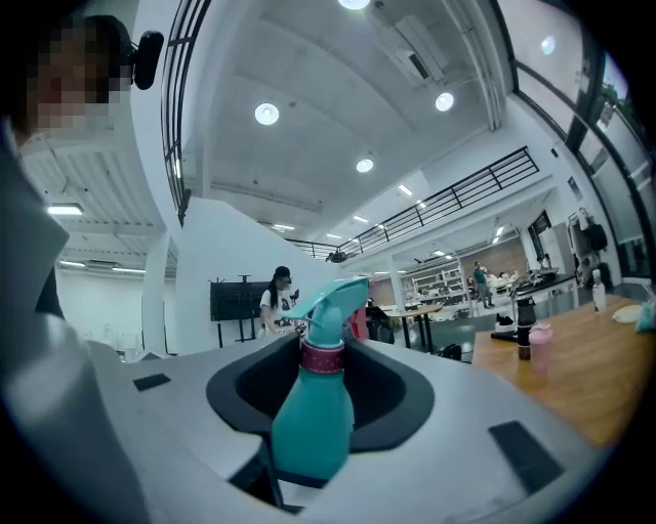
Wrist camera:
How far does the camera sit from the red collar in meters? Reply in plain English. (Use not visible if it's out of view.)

Around 0.09 m.

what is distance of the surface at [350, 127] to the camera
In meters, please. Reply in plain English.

The depth is 2.92 m.

